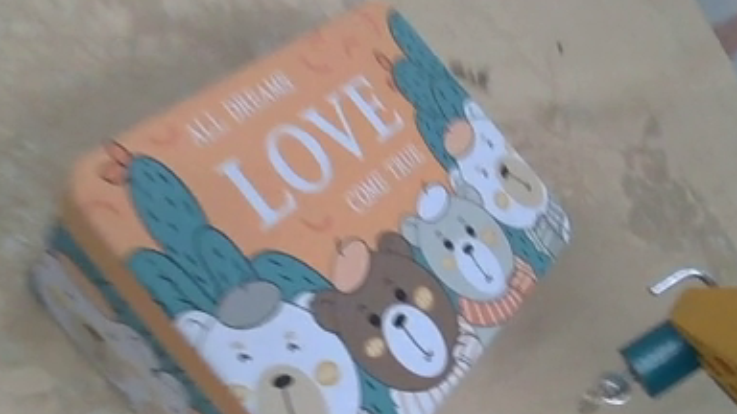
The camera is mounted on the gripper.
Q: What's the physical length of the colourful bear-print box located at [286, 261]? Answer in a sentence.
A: Tip to tip, the colourful bear-print box located at [286, 261] measures about 18.3 centimetres.
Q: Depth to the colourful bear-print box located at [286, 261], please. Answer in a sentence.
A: Along the camera's viewing axis, the colourful bear-print box located at [286, 261] is 23.8 centimetres out.
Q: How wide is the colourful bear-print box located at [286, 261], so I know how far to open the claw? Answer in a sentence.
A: The breadth of the colourful bear-print box located at [286, 261] is about 12.7 centimetres.
